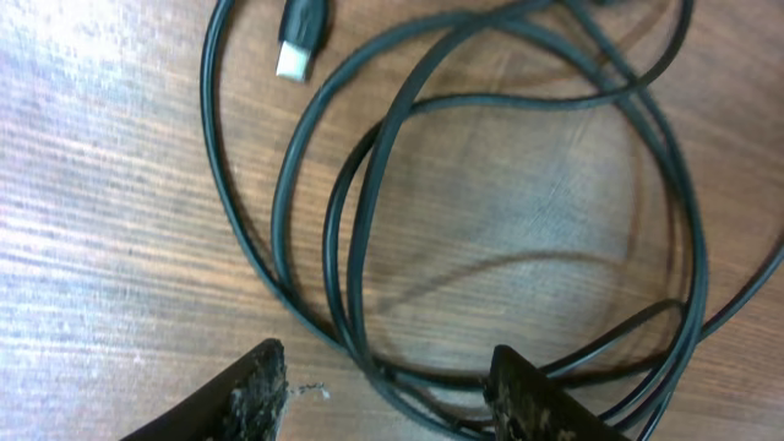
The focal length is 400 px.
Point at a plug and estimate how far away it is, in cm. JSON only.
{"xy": [300, 43], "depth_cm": 10.2}
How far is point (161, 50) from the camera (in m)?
0.10
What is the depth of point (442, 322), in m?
0.14
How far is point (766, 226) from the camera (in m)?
0.17
